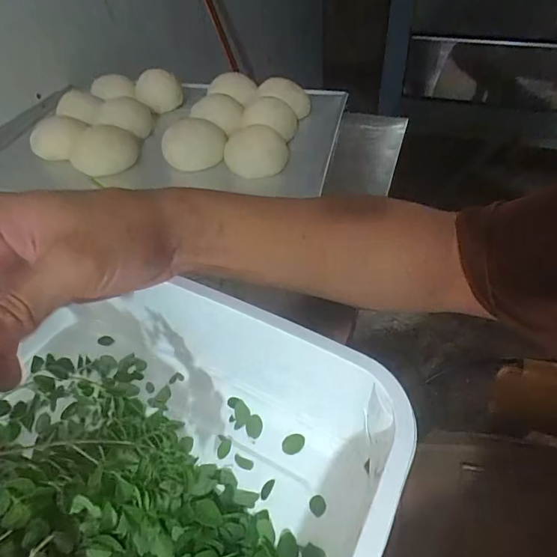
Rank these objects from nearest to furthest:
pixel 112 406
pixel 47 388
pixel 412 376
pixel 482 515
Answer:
1. pixel 47 388
2. pixel 112 406
3. pixel 482 515
4. pixel 412 376

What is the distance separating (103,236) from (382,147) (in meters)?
0.431

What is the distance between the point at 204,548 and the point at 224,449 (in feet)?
0.194

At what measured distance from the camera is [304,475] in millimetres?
270

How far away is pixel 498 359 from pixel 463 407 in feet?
0.254

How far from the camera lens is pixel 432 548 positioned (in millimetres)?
411

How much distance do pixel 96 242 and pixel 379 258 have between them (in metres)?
0.203

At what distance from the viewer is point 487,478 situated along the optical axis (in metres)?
0.449

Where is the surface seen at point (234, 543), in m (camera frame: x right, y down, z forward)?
(-0.025, 0.149, 0.241)

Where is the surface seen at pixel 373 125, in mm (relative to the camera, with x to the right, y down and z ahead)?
(129, -208, 582)

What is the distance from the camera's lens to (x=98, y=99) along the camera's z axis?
606 millimetres

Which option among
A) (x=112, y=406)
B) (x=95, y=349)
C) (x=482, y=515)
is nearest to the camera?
(x=112, y=406)

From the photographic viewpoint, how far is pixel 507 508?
1.384 feet

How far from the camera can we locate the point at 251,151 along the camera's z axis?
1.660 ft

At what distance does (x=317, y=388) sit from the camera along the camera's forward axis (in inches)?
11.36

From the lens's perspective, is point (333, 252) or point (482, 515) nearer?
point (333, 252)

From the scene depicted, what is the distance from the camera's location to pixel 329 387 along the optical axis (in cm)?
28.4

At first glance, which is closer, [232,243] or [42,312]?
[42,312]

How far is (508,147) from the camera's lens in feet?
3.452

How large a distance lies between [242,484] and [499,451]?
338mm

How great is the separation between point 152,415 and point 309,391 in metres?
0.113

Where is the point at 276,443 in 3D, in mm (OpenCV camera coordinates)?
(-1, 111, 287)

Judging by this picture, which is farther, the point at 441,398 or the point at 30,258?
the point at 441,398
